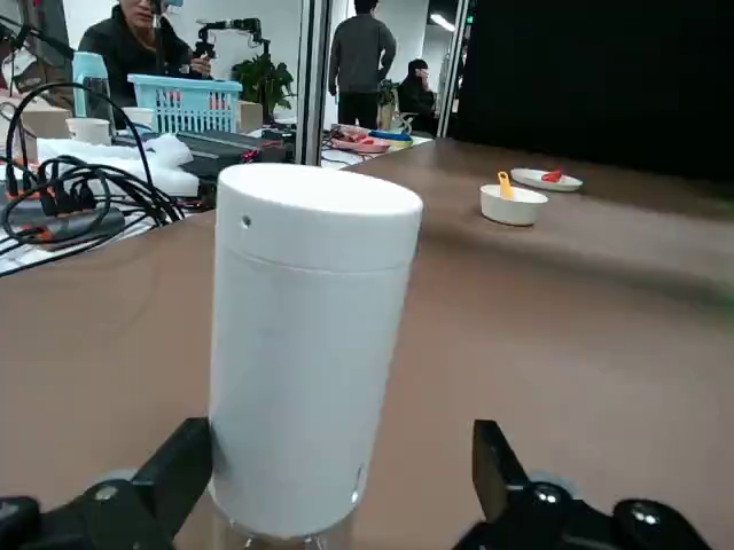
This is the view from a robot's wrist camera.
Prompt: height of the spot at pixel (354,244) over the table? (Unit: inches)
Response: 6.7 in

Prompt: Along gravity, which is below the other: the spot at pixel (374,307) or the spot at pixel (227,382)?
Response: The spot at pixel (227,382)

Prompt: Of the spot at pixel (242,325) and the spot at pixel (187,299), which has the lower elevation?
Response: The spot at pixel (187,299)

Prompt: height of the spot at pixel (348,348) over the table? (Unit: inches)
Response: 5.5 in

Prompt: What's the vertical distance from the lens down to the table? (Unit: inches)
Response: 8.2 in

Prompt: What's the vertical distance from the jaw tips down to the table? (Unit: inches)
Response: 3.8 in

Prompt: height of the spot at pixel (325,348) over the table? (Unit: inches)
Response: 5.5 in

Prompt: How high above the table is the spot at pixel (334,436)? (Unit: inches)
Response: 4.3 in

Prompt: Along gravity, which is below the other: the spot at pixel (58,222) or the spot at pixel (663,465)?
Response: The spot at pixel (663,465)

